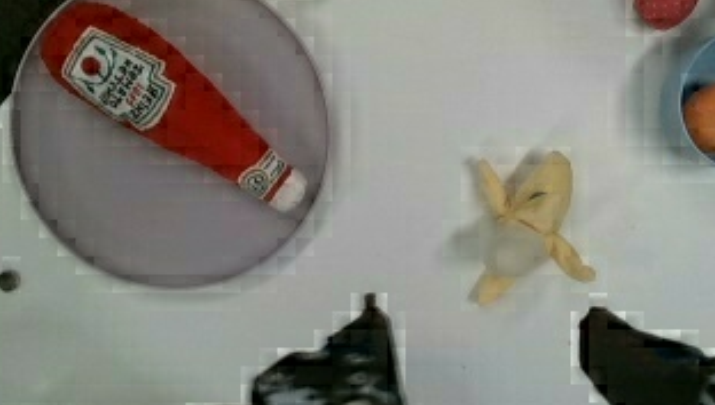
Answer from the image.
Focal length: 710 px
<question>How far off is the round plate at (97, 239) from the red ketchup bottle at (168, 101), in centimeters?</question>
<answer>13.6 centimeters</answer>
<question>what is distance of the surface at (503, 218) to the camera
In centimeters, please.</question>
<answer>55.4 centimeters</answer>
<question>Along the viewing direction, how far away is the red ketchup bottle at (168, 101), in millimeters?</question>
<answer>493 millimeters</answer>
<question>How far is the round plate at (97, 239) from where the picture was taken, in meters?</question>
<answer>0.552 meters</answer>
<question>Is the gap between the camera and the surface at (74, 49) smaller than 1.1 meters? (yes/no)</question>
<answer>Yes</answer>
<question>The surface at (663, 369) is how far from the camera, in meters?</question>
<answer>0.138 meters</answer>
